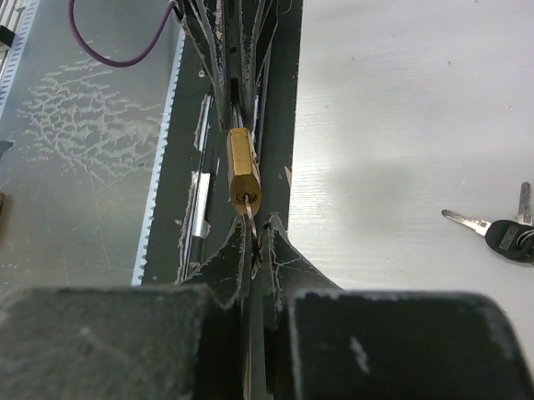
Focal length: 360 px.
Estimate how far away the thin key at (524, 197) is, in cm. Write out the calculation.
Actual size ≈ 3.4 cm
Endpoints: (524, 182), (524, 224)
Size in pixels = 224 - 182 = 42 px
Depth = focal length * actual size / size in pixels = 360 * 3.4 / 42 = 29.1 cm
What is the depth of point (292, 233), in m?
0.341
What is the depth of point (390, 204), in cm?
31.4
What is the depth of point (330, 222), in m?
0.330
